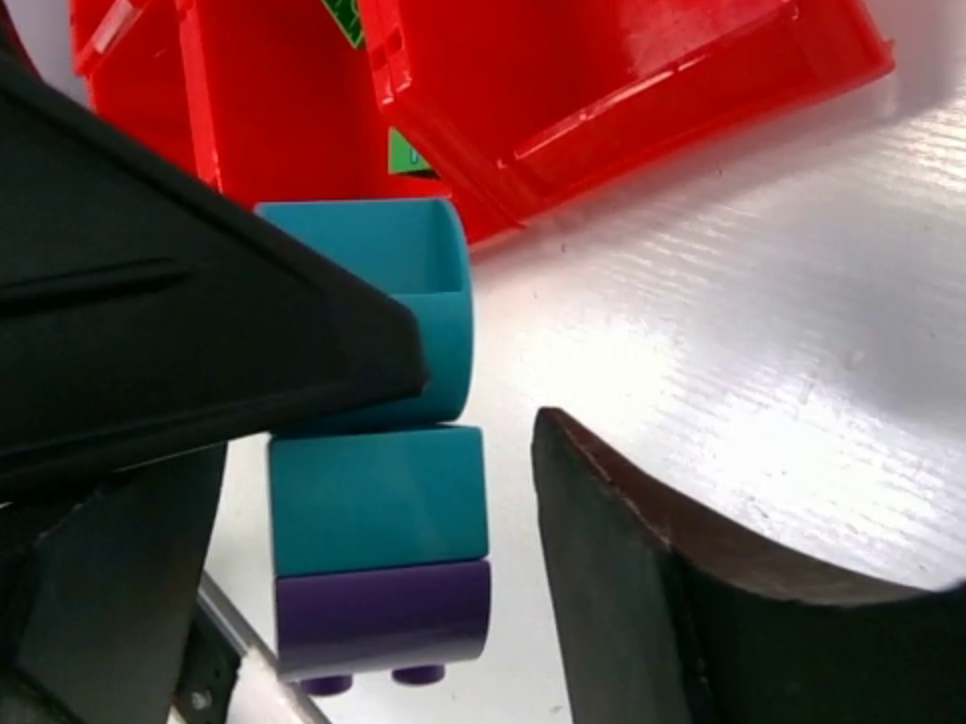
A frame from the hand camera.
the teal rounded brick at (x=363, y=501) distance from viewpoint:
11.0 cm
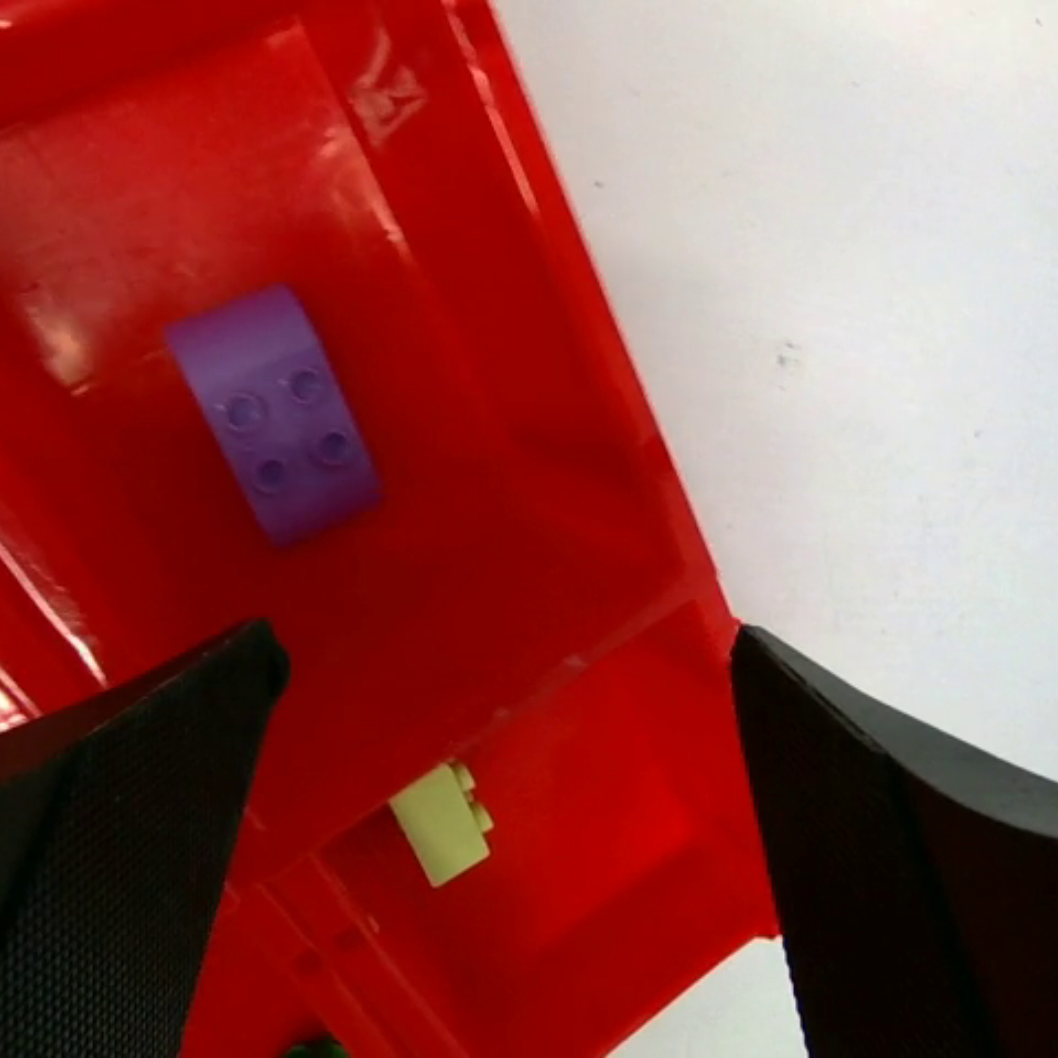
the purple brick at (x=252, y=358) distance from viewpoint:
20.1 cm
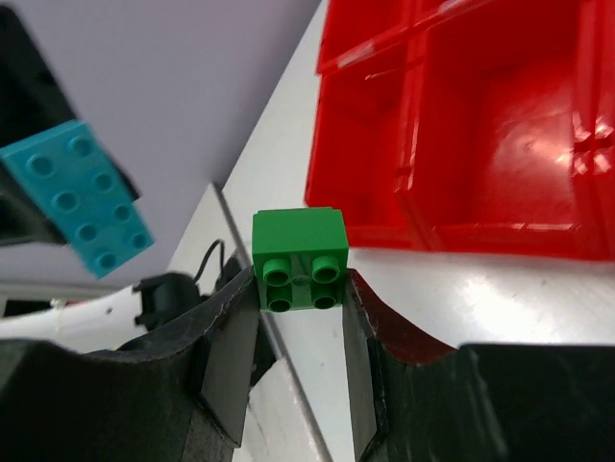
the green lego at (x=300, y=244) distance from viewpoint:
12.8 cm
